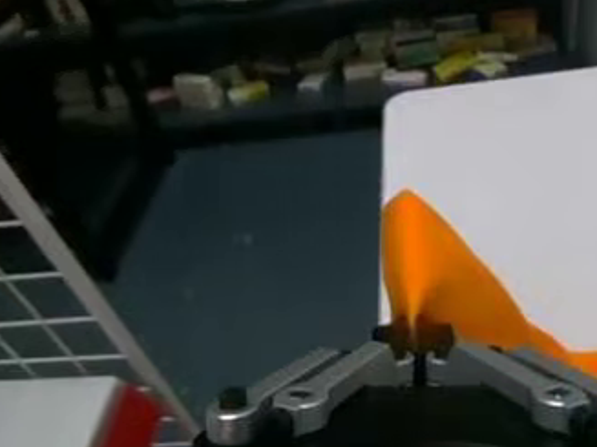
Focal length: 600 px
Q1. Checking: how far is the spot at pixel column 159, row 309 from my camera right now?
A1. About 164.5 centimeters.

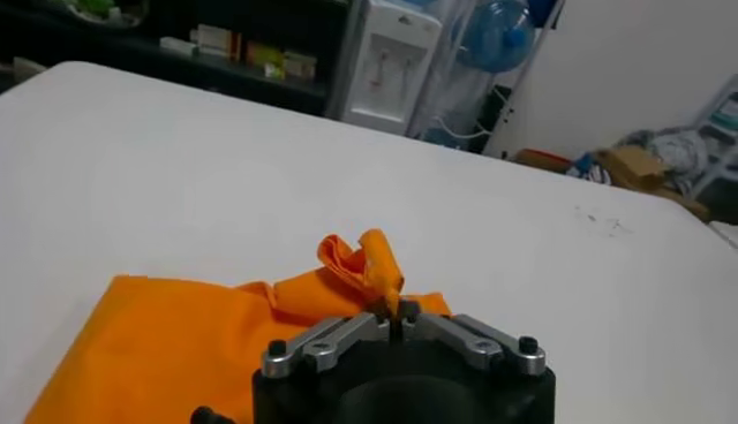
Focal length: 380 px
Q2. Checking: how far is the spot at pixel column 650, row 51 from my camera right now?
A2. About 196.1 centimeters.

